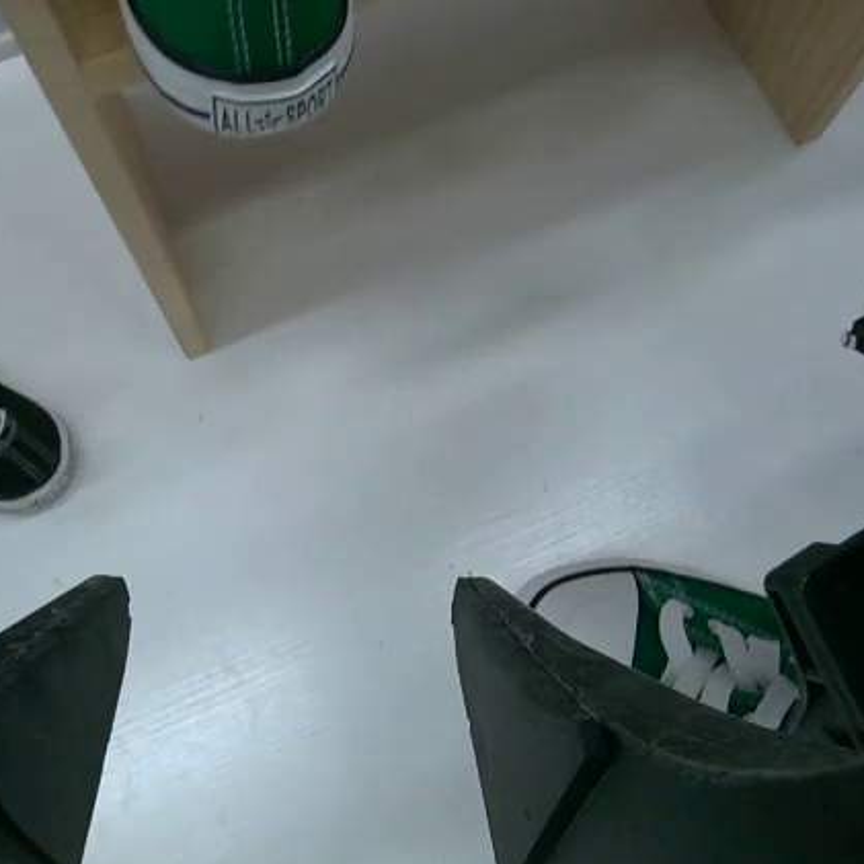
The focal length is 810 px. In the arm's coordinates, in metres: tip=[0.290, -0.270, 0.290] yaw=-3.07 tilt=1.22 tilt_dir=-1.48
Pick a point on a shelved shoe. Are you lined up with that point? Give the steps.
Shelved shoe: pixel (239, 44)
Where the gripper would land if it went straight down: (344, 712)
Offset right in the image ~ -0.016 m
Offset up in the image ~ 0.156 m
Image right, in the arm's axes = (cos(yaw), sin(yaw)) = (cos(-3.07), sin(-3.07)) = (-0.997, -0.072)
Image up, in the arm's axes = (-sin(yaw), cos(yaw)) = (0.072, -0.997)
Move = offset right * image right + offset up * image up = -0.016 * (-0.997, -0.072) + 0.156 * (0.072, -0.997) = (0.027, -0.154) m
New position = tip + move = (0.290, -0.270) + (0.027, -0.154) = (0.317, -0.424) m
Distance to move = sqrt(0.027**2 + (-0.154)**2) = 0.156 m
Lined up (within 0.02 m)? 0.156 >= 0.02, so no
